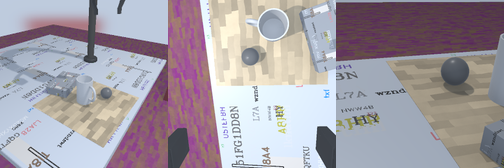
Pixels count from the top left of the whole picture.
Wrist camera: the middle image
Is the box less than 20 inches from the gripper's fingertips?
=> Yes.
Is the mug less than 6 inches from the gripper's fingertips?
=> No.
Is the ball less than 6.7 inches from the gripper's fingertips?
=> No.
